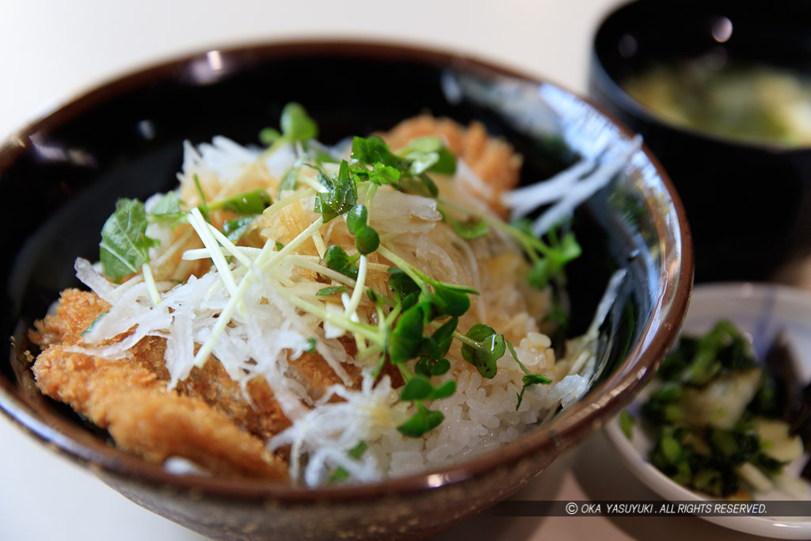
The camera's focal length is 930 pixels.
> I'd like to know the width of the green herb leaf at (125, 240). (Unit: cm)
1.3 cm
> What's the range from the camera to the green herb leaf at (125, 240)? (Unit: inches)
8.9 in
